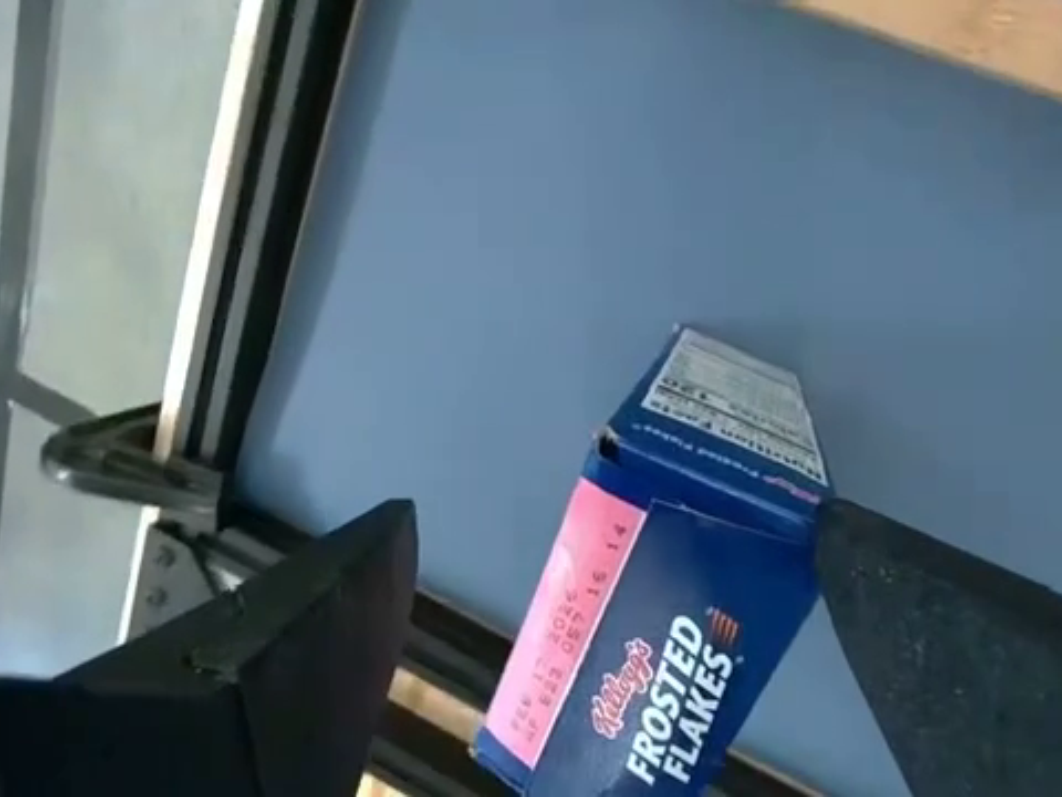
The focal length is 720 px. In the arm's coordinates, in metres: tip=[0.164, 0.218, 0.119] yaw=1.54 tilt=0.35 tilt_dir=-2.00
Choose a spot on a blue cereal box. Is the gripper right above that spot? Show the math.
Blue cereal box: at (693, 587)
Going straight down, the gripper lands at: (621, 530)
Error right in the image ~ 0.011 m
Error up in the image ~ -0.007 m
Image right, in the arm's axes = (cos(yaw), sin(yaw)) = (cos(1.54), sin(1.54)) = (0.031, 1.000)
Image up, in the arm's axes = (-sin(yaw), cos(yaw)) = (-1.000, 0.031)
Move = error right * image right + error up * image up = 0.011 * (0.031, 1.000) + (-0.007) * (-1.000, 0.031) = (0.007, 0.011) m
Target = tip + move = (0.164, 0.218) + (0.007, 0.011) = (0.171, 0.229) m
Distance to move = sqrt(0.007**2 + 0.011**2) = 0.013 m
Lined up (within 0.02 m)? 0.013 < 0.02, so yes
